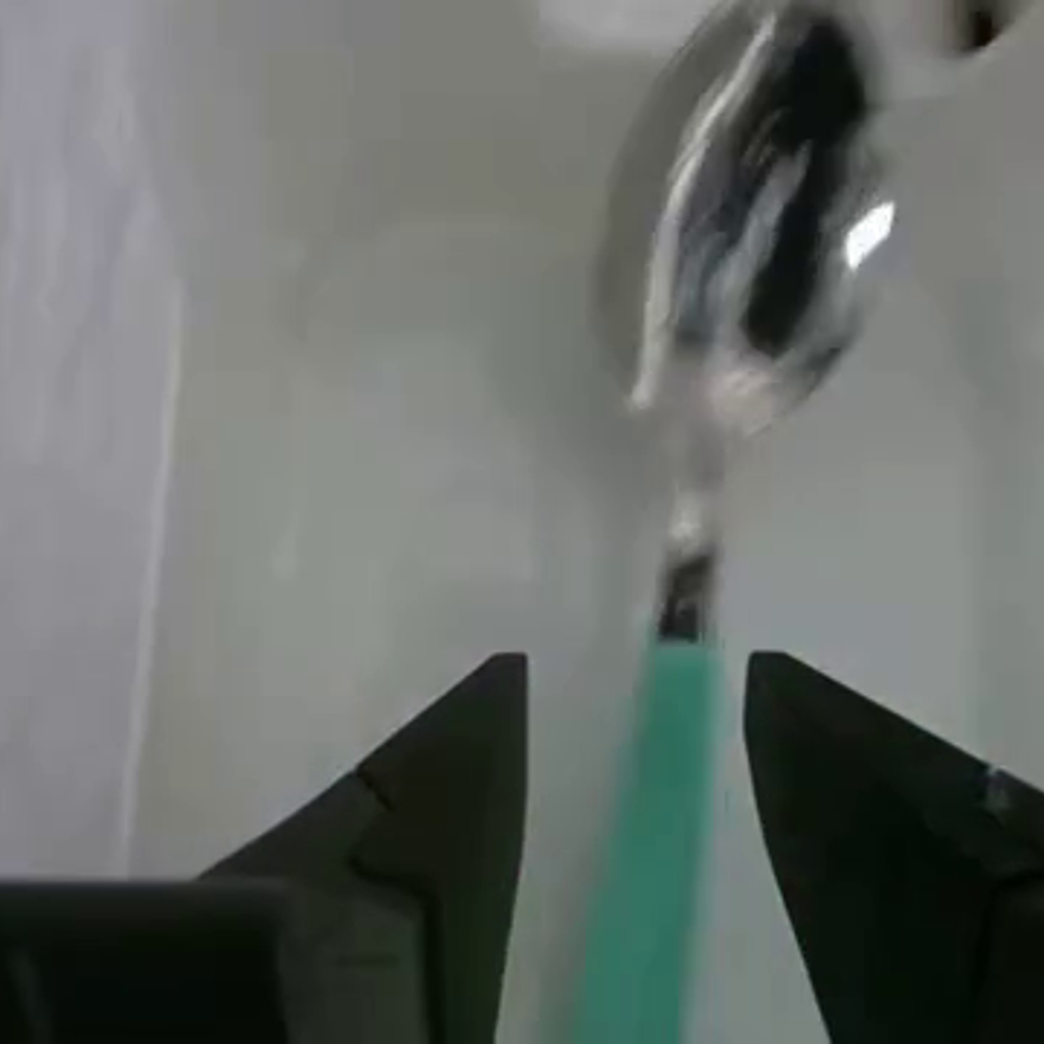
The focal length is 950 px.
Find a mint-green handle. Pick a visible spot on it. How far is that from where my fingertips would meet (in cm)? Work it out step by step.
Where the fingertips would meet: pixel (634, 688), depth: about 10.9 cm
Mint-green handle: pixel (639, 941), depth: about 15.9 cm
Ahead = object depth - fingertip depth = 15.9 - 10.9 = 5.0 cm
Right of the fingertips: about 0.6 cm
Down from the fingertips: about 5.1 cm
Straight-line distance = sqrt(ahead^2 + right^2 + down^2) = sqrt(5.0^2 + 0.6^2 + 5.1^2) = 7.2 cm
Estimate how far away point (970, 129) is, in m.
0.189
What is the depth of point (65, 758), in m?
0.153
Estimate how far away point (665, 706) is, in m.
0.165
